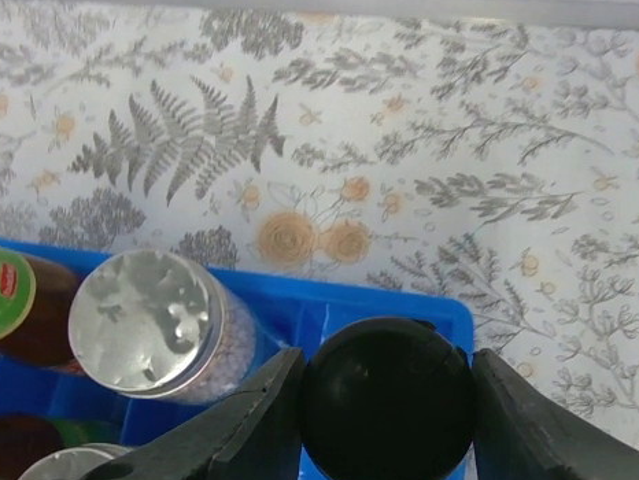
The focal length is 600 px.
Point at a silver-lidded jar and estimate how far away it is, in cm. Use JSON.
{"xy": [169, 340], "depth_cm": 22.3}
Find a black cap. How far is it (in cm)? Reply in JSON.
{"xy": [387, 408], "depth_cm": 13.2}
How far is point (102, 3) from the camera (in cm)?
46.3
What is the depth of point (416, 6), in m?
0.445
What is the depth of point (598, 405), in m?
0.359
